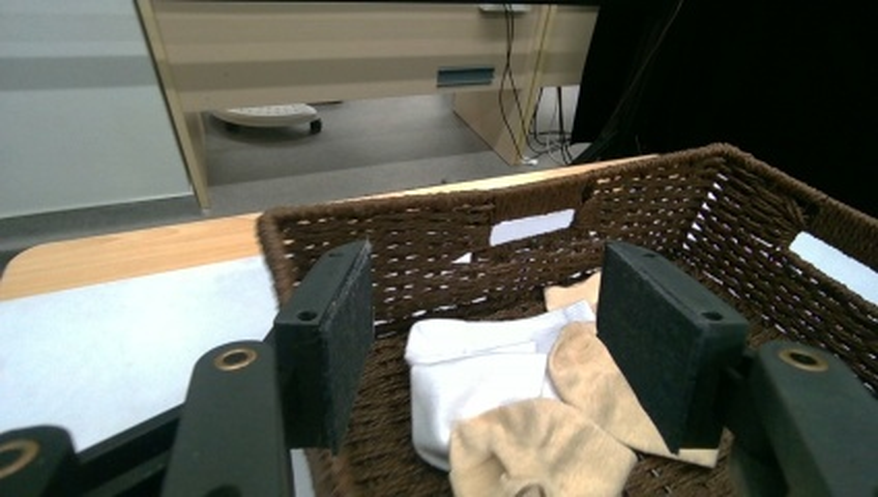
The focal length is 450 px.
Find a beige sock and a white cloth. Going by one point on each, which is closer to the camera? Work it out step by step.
Beige sock: pixel (531, 450), depth ≈ 22.7 cm
White cloth: pixel (477, 359), depth ≈ 27.8 cm
Comparison: 22.7 < 27.8
Answer: beige sock
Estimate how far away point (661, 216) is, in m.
0.40
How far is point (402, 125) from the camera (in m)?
2.09
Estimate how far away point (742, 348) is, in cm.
6.9
